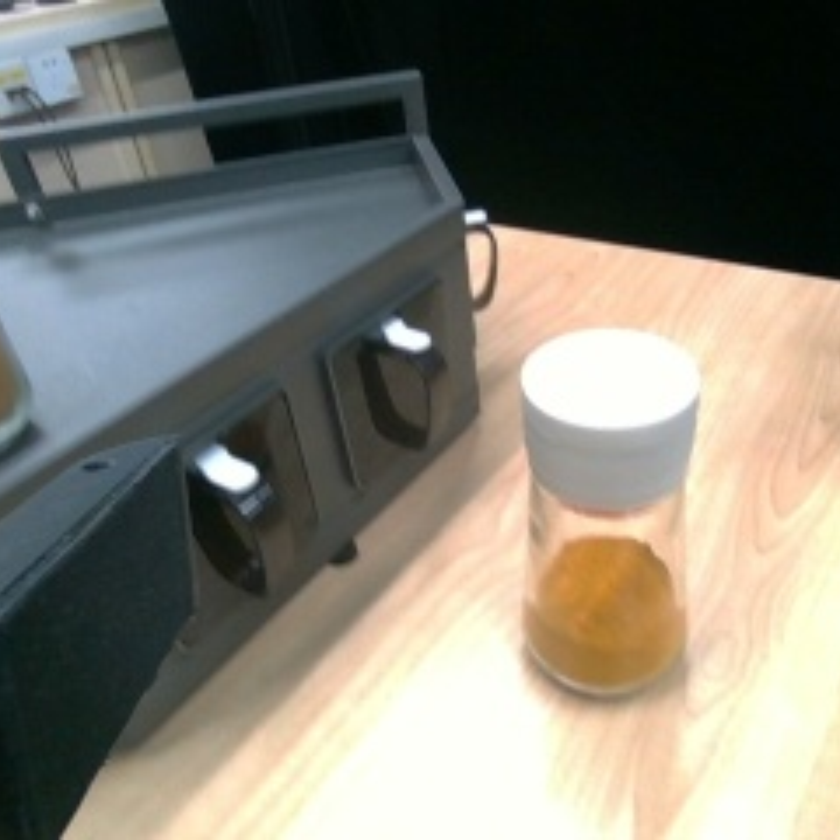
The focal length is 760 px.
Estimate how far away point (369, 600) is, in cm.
39.3
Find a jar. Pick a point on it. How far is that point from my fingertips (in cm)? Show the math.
Where the fingertips would meet: pixel (513, 471), depth ≈ 11.4 cm
Jar: pixel (610, 379), depth ≈ 26.5 cm
Forward = object depth − fingertip depth = 26.5 − 11.4 = 15.1 cm
Right of the fingertips ≈ 4.7 cm
Down from the fingertips ≈ -2.2 cm
Total distance = √(forward² + right² + down²) = √(15.1² + 4.7² + (-2.2)²) = 16.0 cm
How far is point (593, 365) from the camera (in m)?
0.271
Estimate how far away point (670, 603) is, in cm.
30.2
